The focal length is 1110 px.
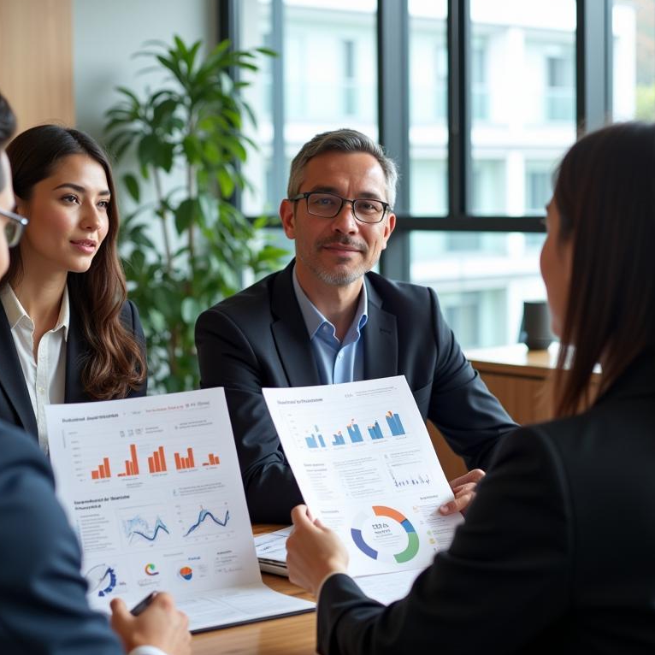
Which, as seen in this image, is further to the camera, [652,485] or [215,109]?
[215,109]

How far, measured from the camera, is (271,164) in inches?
222

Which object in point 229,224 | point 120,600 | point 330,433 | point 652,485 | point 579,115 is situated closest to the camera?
point 652,485

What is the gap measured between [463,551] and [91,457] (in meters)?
0.63

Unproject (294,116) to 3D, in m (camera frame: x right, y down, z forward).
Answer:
(-0.16, -1.05, 5.51)

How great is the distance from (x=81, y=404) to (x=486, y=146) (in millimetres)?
3344

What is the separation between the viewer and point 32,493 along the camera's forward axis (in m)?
1.05

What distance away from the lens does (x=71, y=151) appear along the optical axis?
8.82ft

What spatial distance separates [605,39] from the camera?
430 centimetres

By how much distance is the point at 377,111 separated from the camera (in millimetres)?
5059

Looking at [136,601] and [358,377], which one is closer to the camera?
[136,601]

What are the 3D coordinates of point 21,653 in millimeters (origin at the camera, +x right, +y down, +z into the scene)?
(-279, 297, 1011)

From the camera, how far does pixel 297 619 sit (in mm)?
1649

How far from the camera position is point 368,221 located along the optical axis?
2.67 meters

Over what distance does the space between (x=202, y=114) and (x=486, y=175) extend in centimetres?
138

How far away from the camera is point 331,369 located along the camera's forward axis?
8.61 ft

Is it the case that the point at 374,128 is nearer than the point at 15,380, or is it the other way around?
the point at 15,380

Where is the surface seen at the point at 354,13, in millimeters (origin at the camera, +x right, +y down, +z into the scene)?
(127, -1476, 5188)

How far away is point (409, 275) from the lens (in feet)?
16.7

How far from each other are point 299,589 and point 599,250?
80cm

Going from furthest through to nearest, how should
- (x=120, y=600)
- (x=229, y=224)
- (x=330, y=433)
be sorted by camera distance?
(x=229, y=224), (x=330, y=433), (x=120, y=600)

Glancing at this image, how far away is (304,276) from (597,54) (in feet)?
7.19

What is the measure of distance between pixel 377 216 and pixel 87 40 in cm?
297
